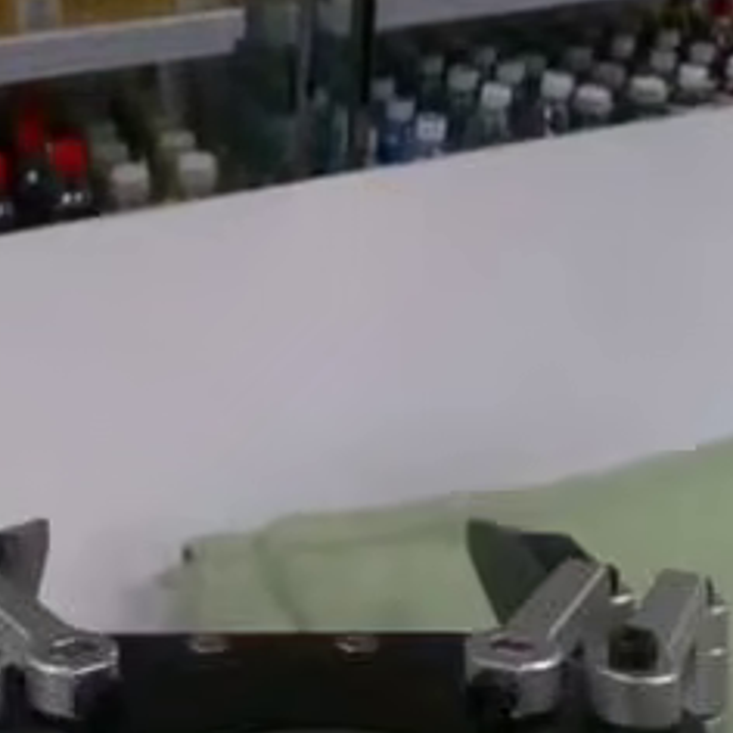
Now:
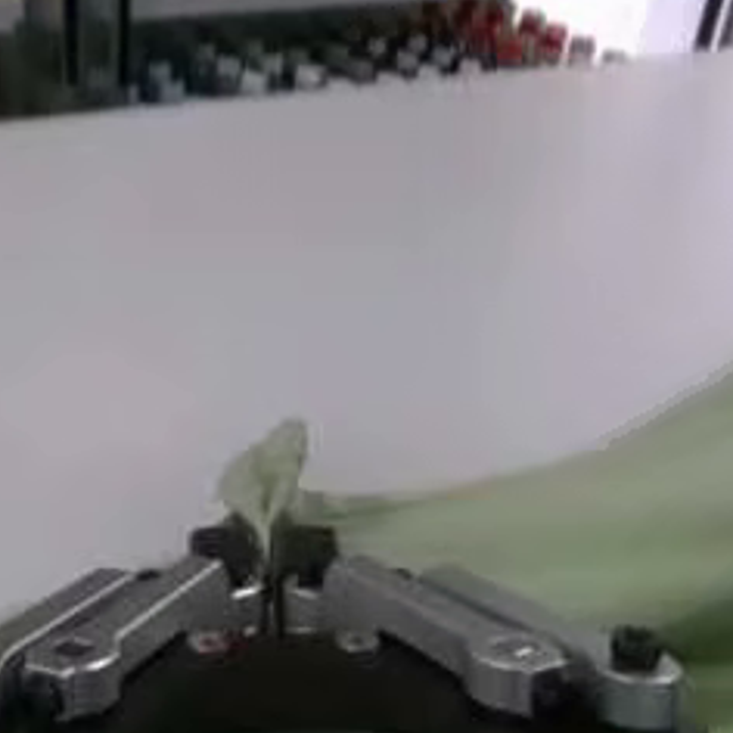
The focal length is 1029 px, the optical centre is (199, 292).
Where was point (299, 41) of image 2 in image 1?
[533, 45]
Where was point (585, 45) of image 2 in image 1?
out of view
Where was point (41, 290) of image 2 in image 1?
[469, 447]
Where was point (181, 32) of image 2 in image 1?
[404, 42]
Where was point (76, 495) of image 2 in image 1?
out of view
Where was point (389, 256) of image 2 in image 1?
out of view
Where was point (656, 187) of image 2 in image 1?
out of view
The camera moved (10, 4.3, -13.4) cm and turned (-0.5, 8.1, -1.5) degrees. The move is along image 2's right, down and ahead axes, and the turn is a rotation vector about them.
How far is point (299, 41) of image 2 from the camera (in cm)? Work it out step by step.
In image 1: (533, 45)
Lens distortion: small
With the camera's turn undone = (533, 45) rotated by (0.5, -8.1, 1.5) degrees = (385, 51)
Shift in x = 385 - 299 = 86 px
Pixels from centre = 385 - 199 = 186 px
Depth = (focal length * move right - pixels from centre * move ahead) / shift = (1029 * 10 - 186 * (-13.4)) / 86 = (10290 - (-2492.4)) / 86 = 12782.4 / 86 = 148.6 cm
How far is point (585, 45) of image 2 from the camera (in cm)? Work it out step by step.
In image 1: out of view, so can't triangulate
Depth: about 156.2 cm
